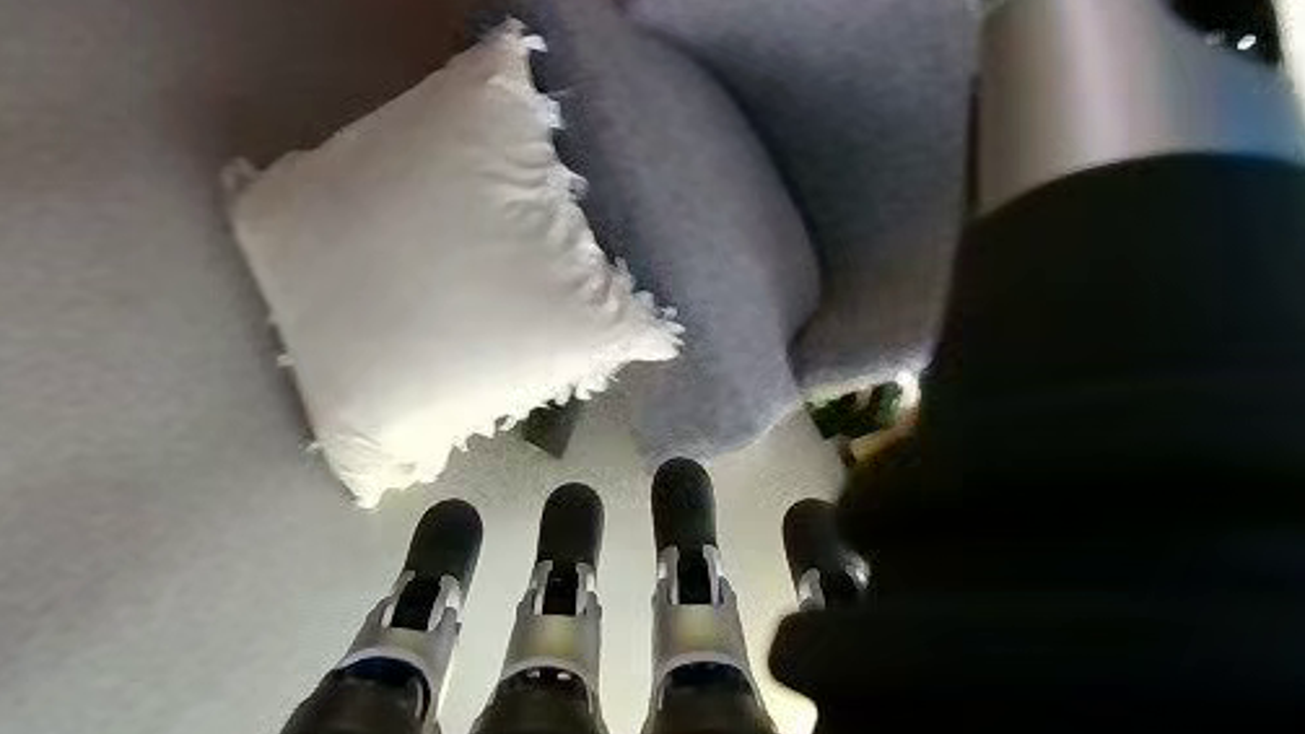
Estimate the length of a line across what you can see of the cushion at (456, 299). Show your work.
True span ≈ 33.3 cm
Endpoints: (366, 120), (515, 417)
Span in the image = √((515 − 366)² + (417 − 120)²) = 332 px
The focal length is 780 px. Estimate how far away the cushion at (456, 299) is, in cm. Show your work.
Distance from the camera = focal length × true span / span in the image = 780 × 33.3 / 332 = 78.2 cm
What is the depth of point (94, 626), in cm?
59.8
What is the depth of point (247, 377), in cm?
77.4
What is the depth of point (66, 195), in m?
0.71
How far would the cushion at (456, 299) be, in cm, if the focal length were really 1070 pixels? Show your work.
Distance from the camera = focal length × true span / span in the image = 1070 × 33.3 / 332 = 107.3 cm
